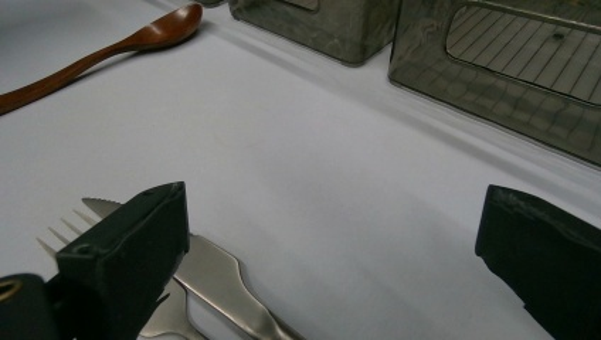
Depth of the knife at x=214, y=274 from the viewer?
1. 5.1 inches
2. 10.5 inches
1.
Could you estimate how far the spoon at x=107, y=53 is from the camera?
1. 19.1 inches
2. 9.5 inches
2.
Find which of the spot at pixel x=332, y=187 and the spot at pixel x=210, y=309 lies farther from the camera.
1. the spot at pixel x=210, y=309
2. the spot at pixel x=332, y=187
2.
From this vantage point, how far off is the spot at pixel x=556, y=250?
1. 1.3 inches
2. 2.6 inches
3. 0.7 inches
2.
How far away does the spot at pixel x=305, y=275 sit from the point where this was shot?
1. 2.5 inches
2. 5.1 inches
2.
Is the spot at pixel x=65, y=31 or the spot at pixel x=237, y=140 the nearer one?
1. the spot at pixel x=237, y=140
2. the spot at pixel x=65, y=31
1.
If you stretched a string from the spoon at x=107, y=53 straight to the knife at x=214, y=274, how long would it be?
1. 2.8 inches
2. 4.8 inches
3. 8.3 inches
3.
